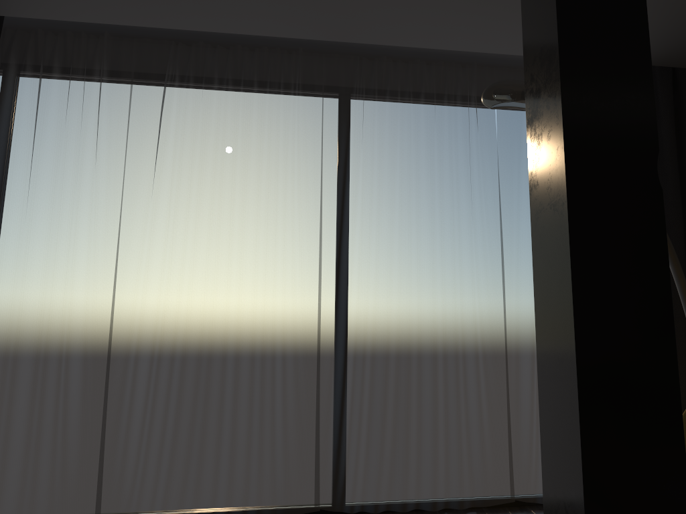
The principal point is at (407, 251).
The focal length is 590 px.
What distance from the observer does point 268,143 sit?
345 centimetres

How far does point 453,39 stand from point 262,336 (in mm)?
1911

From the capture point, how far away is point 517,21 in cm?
296

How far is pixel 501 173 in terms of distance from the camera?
3.69m

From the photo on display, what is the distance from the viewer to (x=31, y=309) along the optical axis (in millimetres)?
3093

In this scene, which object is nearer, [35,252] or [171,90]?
[35,252]

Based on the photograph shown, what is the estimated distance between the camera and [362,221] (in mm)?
3518

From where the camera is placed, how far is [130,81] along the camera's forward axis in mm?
3413

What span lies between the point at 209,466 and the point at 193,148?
177 centimetres

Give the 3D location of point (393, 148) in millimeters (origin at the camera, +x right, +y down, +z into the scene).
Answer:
(-85, -620, 3549)

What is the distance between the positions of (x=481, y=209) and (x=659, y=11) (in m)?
1.40

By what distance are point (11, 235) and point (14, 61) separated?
100 centimetres

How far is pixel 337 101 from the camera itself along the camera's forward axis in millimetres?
3584

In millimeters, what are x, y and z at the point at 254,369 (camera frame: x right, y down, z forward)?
(-845, 652, 3253)

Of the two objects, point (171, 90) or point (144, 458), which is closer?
point (144, 458)

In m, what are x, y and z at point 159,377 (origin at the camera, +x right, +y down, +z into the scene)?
(-1.32, 0.67, 3.13)

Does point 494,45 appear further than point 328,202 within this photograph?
No

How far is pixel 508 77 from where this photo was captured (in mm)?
3813

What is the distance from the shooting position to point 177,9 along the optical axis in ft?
9.34

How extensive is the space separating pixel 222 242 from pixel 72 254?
77cm

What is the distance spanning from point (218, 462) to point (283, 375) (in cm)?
56
